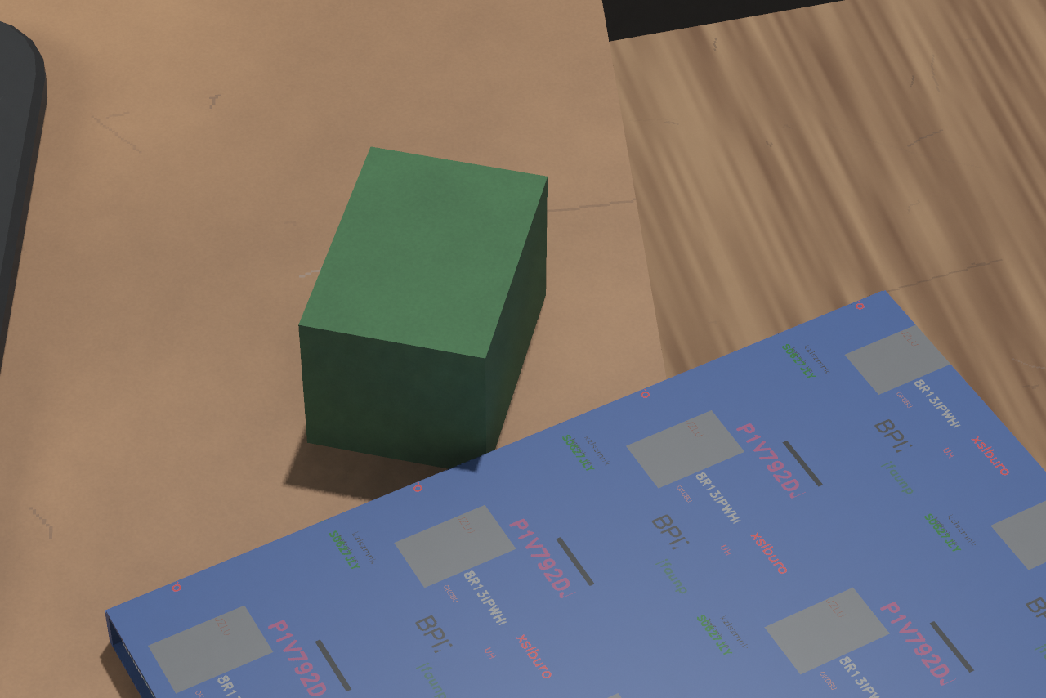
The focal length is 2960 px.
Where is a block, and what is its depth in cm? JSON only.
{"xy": [424, 309], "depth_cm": 64.2}
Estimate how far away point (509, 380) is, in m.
0.668
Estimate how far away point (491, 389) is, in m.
0.647
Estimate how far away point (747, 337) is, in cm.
69.0
